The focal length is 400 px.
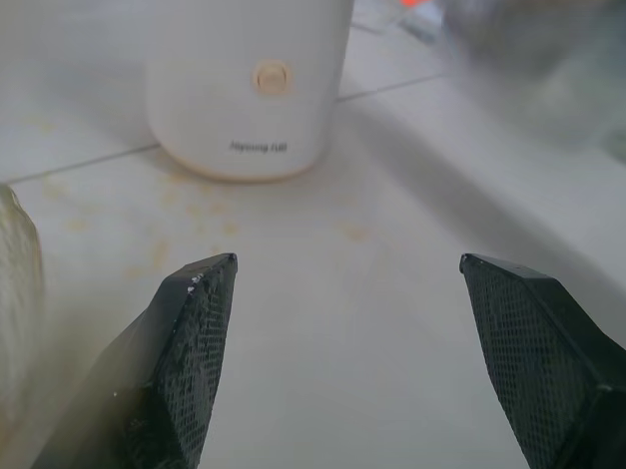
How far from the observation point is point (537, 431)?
0.226ft

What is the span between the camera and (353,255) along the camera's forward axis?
0.809ft

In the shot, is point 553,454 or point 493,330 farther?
point 493,330

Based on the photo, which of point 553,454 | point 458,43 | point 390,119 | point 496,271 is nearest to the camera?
point 553,454

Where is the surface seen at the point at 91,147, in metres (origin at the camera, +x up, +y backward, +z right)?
(0.058, -0.260, -0.147)

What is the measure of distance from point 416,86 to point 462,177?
0.510ft

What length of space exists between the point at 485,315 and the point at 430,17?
1.849ft

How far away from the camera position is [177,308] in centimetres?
6.7

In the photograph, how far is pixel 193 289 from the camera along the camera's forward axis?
2.82 inches

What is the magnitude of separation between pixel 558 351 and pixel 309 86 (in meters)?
0.209

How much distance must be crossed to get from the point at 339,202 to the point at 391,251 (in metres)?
0.053

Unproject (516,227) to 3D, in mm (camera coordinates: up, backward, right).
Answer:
(6, -316, 163)

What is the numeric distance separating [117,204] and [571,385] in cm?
23.3

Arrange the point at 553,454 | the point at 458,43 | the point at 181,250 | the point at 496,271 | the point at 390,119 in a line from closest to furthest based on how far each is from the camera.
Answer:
the point at 553,454 → the point at 496,271 → the point at 181,250 → the point at 390,119 → the point at 458,43

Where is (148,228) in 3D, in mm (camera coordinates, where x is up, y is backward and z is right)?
(4, -224, -93)

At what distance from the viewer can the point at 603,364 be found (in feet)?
0.191

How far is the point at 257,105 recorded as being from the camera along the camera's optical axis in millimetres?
230

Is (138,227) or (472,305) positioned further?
(138,227)

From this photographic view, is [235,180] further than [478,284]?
Yes

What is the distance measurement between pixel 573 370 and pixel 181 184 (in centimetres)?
23.8

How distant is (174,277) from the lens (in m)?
0.076

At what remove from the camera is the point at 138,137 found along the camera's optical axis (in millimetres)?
278

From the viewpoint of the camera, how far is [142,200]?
0.777 ft
